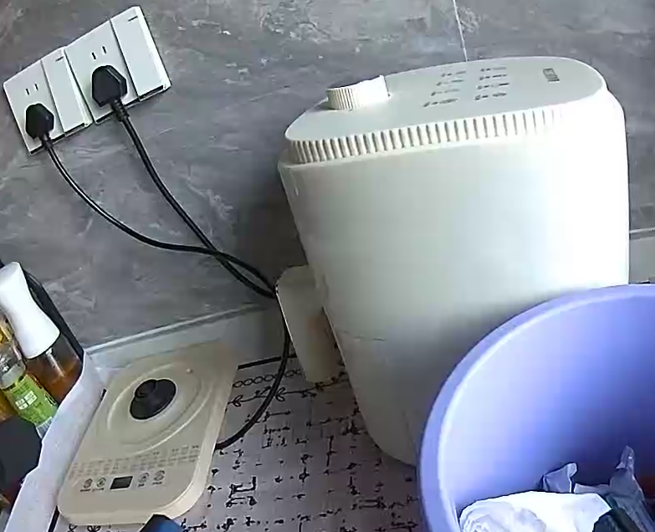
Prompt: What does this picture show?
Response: It shows a cream air fryer and a flat appliance base on a counter, with bottles on the left and a purple-blue bin on the right.

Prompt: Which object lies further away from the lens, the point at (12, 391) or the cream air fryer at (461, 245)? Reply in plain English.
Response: It's the point at (12, 391).

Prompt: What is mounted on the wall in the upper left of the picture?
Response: White electrical sockets

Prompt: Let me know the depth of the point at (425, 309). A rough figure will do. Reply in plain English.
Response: Roughly 0.27 m.

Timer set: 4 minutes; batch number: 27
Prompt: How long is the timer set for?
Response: 4 minutes

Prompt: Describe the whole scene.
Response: A cream air fryer stands on a patterned surface against a grey wall, with a flat cream appliance base to its left and a purple-blue bin in front on the right. Two black plugs are in the white wall sockets at the upper left. Some bottles sit in a white tray at the left edge.

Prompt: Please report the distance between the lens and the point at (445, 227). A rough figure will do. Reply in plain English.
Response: It's 0.24 m away.

